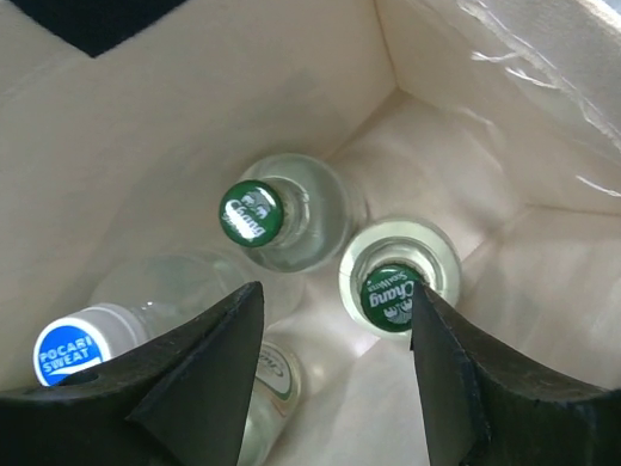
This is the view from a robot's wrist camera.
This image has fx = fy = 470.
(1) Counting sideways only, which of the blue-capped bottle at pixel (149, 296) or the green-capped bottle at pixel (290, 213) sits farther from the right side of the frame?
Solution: the blue-capped bottle
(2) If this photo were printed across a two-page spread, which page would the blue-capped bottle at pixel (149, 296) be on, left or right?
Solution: left
